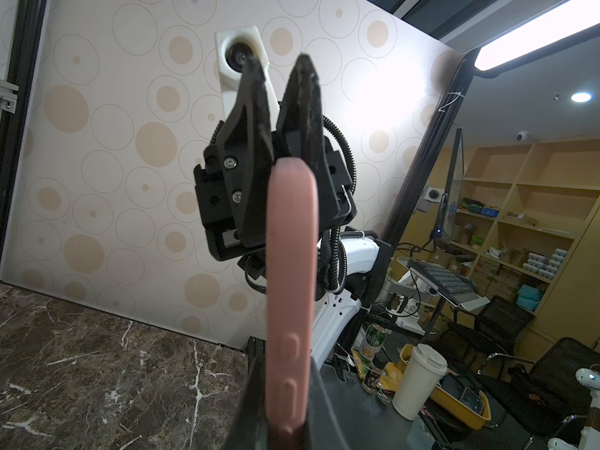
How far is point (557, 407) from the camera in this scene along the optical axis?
6.366 ft

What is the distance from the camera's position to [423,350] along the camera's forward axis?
745 mm

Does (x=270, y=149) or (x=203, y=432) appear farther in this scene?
(x=203, y=432)

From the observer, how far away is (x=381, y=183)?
757mm

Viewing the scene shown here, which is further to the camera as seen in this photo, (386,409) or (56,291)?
(56,291)

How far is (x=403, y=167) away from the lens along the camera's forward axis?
0.76m

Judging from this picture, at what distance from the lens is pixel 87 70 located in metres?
0.58

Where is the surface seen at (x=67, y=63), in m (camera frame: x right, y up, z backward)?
(-0.563, 0.365, -0.567)

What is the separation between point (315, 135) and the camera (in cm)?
10.7

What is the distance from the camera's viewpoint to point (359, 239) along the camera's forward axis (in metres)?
0.47

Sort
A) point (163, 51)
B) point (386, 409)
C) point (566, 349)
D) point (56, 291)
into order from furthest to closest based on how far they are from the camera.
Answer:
point (566, 349)
point (56, 291)
point (163, 51)
point (386, 409)

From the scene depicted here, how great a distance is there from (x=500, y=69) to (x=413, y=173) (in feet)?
0.88

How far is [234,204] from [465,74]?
79.6 centimetres

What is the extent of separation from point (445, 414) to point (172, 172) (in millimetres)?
1310

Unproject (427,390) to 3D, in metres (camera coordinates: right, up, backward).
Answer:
(0.347, -0.427, -0.720)

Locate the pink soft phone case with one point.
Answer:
(291, 273)

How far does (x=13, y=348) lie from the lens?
44.6cm

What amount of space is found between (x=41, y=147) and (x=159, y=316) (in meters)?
0.52
